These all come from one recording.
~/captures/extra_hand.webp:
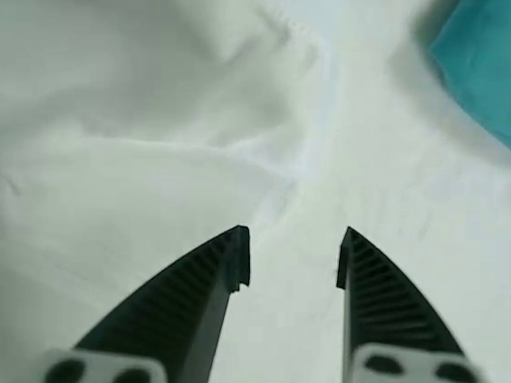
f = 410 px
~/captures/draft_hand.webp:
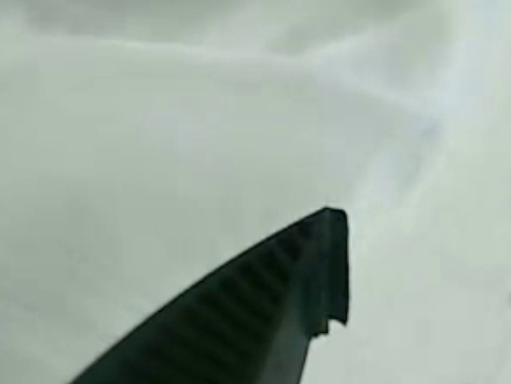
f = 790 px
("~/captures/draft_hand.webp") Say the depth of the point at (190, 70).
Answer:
Estimated at 0.188 metres.
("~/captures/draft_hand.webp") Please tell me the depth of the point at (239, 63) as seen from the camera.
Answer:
Somewhere near 0.185 metres.
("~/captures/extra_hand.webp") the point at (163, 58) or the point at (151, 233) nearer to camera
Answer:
the point at (163, 58)
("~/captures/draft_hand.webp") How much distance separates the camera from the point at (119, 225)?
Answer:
Estimated at 0.208 metres.
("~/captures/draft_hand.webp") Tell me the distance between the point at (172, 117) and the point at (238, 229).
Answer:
Around 0.033 metres.
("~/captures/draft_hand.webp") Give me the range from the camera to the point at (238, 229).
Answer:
Estimated at 0.205 metres.
